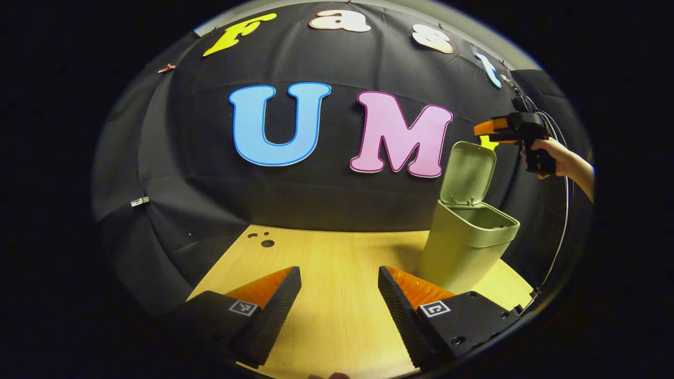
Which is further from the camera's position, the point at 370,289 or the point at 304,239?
the point at 304,239

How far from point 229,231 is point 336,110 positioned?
71.5cm

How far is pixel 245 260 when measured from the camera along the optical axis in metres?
0.475

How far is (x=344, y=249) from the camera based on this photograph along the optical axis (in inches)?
23.52

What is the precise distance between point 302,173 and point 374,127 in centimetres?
27.5

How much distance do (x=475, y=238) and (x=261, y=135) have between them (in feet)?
2.015

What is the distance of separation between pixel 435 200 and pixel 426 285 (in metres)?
0.570

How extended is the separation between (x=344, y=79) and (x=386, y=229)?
660mm

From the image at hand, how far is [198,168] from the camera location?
45.8 cm

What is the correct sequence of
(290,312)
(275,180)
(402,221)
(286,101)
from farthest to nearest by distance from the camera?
(402,221) → (275,180) → (286,101) → (290,312)

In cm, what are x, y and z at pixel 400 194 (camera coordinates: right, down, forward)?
(22.7, 0.2, 58.8)

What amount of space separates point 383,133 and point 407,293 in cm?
47.9

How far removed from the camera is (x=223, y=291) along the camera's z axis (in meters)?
0.314

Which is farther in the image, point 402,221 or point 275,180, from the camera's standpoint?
point 402,221

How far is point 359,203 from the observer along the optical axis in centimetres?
60.7

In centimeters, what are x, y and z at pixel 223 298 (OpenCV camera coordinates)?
(-7.1, 7.3, 6.5)

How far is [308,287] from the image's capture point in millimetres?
403

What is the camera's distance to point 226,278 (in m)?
0.372

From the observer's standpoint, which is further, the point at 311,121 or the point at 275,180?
the point at 275,180

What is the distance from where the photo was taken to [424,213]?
0.611 meters

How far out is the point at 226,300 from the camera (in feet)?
0.209

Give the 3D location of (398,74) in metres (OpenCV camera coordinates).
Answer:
(0.190, -0.428, 0.378)

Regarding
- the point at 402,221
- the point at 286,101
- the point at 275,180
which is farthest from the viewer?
the point at 402,221
